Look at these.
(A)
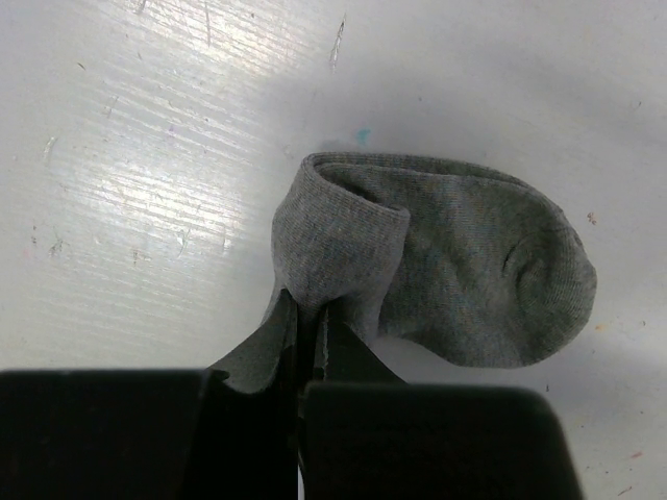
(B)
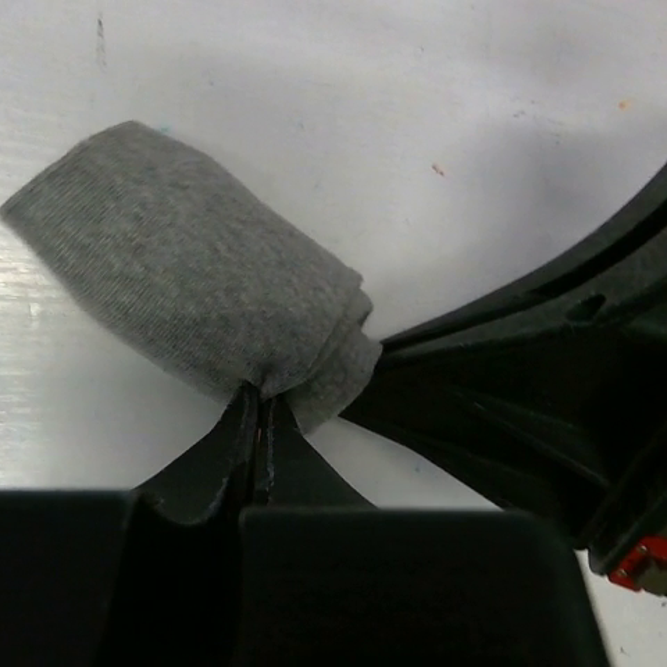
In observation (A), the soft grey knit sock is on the right.
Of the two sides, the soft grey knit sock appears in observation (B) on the left.
